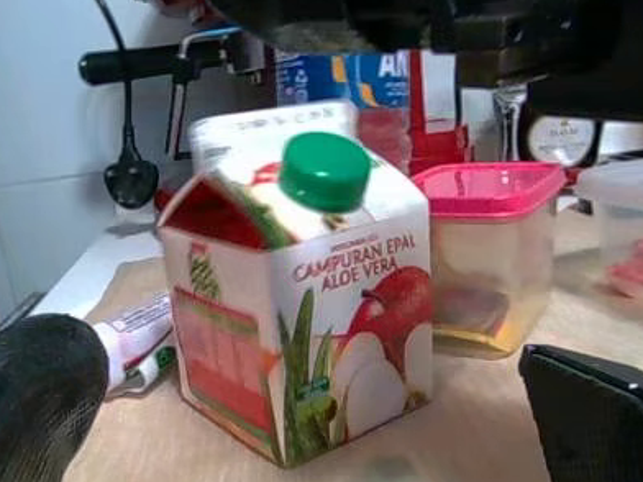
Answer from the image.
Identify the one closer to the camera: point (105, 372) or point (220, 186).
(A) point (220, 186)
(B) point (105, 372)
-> B
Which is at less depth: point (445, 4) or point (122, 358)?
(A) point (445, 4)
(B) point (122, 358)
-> A
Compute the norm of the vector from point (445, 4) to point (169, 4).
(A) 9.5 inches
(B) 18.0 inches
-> B
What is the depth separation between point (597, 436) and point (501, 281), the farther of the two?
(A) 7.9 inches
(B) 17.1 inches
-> A
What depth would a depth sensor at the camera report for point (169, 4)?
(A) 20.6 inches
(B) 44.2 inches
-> A
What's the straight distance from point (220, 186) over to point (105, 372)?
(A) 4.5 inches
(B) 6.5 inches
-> A
